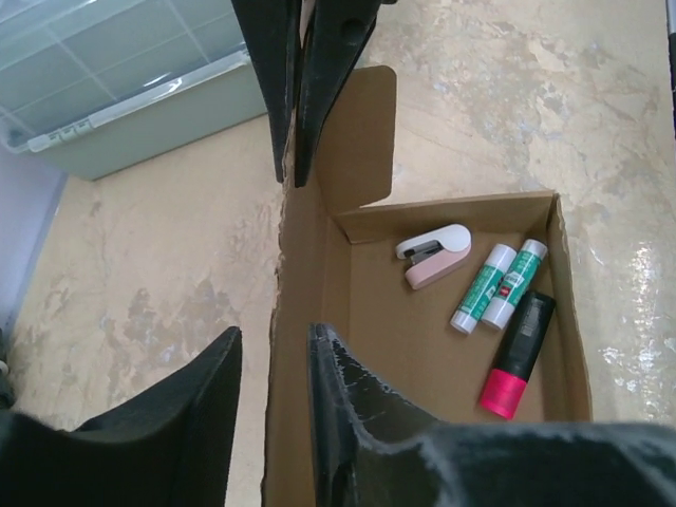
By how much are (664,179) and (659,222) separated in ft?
0.135

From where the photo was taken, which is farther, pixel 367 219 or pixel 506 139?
pixel 506 139

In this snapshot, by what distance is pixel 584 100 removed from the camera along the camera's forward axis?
0.453 meters

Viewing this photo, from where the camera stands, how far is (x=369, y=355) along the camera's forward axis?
1.364 feet

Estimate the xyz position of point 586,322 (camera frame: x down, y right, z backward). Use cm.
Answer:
(5.7, 20.3, -38.5)

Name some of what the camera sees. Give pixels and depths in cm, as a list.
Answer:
- pink stapler (433, 255): 41.1 cm
- black-and-pink marker (519, 354): 36.9 cm

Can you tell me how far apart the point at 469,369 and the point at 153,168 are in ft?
1.458

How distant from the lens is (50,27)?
15.29 inches

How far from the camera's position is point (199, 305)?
19.00 inches

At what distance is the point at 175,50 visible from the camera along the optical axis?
1.406ft

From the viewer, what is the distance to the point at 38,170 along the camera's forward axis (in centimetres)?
60.2

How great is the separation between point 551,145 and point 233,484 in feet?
1.473

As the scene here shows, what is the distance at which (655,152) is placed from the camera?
0.419 metres

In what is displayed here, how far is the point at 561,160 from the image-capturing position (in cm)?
43.8

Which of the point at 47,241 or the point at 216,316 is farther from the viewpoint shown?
the point at 47,241

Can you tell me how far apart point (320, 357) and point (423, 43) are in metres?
0.499

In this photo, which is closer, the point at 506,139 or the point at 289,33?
the point at 289,33

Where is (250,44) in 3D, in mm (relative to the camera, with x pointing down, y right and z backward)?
(-68, -29, -147)
